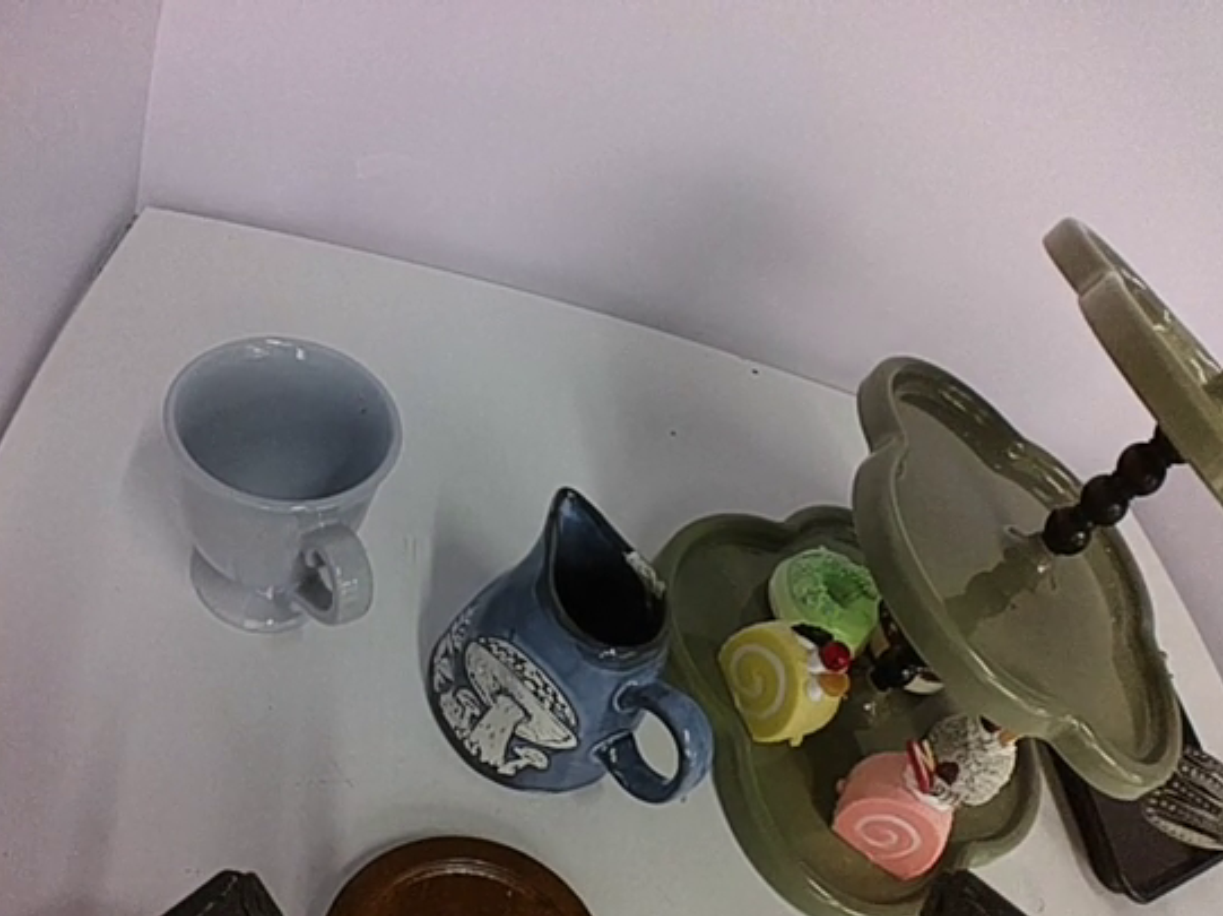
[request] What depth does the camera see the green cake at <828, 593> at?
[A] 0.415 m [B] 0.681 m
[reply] [A]
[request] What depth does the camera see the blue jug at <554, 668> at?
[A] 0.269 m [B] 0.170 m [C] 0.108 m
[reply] [A]
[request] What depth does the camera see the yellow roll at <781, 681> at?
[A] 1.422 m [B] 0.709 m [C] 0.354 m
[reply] [C]
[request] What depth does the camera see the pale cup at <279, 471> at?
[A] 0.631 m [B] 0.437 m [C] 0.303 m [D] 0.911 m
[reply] [C]
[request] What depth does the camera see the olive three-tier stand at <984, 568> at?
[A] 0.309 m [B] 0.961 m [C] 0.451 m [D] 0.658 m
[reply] [A]
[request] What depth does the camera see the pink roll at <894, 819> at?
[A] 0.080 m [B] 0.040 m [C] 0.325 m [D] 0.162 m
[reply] [C]
